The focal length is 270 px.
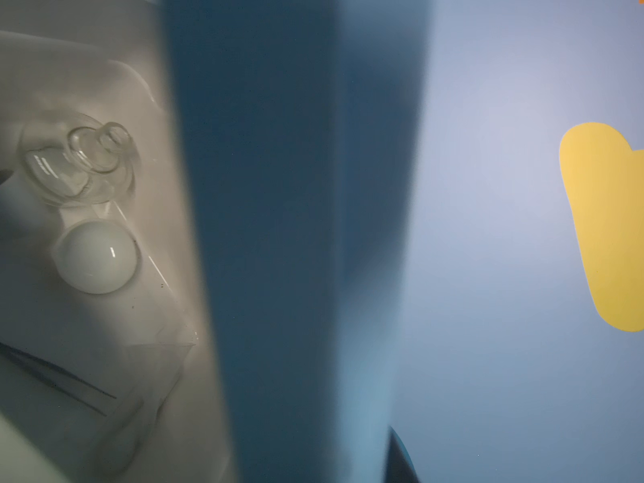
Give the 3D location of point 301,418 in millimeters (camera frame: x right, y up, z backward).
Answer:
(-17, -136, -234)

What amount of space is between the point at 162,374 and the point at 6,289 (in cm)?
15.5

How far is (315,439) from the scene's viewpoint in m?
0.066

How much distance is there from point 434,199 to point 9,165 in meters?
0.454

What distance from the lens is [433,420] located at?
0.462 meters

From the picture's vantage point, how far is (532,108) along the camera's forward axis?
13.70 inches

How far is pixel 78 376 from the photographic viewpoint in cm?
23.9

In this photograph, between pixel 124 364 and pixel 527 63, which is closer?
pixel 124 364

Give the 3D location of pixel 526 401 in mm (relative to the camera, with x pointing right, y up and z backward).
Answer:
(303, -220, -415)

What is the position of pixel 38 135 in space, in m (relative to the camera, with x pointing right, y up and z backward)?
(-0.221, 0.077, -0.207)

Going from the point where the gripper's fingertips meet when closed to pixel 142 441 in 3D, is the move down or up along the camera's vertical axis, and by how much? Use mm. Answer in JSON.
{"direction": "down", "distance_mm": 134}

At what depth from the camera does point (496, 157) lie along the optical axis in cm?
37.2

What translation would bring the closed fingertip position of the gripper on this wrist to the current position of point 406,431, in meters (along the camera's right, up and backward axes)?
(0.143, -0.254, -0.379)

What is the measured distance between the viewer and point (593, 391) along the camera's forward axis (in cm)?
38.8

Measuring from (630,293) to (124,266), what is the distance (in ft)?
2.013

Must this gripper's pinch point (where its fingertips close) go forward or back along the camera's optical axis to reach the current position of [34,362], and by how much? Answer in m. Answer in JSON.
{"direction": "forward", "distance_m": 0.120}

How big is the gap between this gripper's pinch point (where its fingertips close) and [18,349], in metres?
0.256

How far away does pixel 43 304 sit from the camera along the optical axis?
0.227 m

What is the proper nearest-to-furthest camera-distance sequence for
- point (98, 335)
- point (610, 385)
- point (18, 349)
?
point (18, 349)
point (98, 335)
point (610, 385)

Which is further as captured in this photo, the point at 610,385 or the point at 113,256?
the point at 610,385

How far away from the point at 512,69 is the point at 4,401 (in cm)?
59.3

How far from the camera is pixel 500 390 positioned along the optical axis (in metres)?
0.424

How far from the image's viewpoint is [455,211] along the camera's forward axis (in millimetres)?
401

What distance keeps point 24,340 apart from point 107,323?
0.057 m

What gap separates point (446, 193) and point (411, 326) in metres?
0.204

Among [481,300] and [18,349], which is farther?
[481,300]

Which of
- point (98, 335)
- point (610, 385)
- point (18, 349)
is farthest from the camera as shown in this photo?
point (610, 385)
